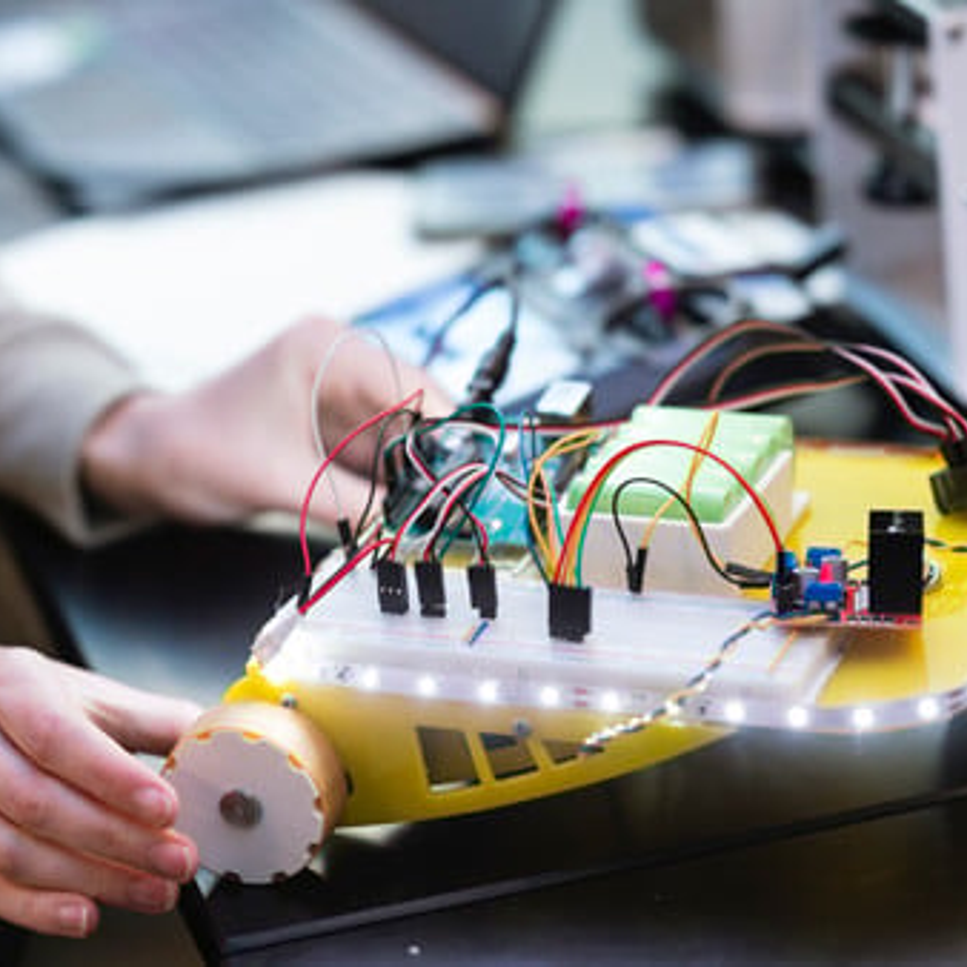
1. does the yellow plastic base exceed 40 centimetres in distance from the camera
Write 1 for yes and 0 for no.
1
2. does the white breadboard exceed 200 centimetres in distance from the camera
Write 1 for yes and 0 for no.
0
3. does the spot at 324,762 exceed 140 centimetres in distance from the camera
Write 1 for yes and 0 for no.
0
4. does the spot at 736,665 exceed 40 centimetres in distance from the camera
Write 1 for yes and 0 for no.
1
5. does the spot at 410,639 exceed 50 centimetres in distance from the camera
Write 1 for yes and 0 for no.
1
6. does the spot at 10,748 exceed 30 centimetres in distance from the camera
Write 1 for yes and 0 for no.
1
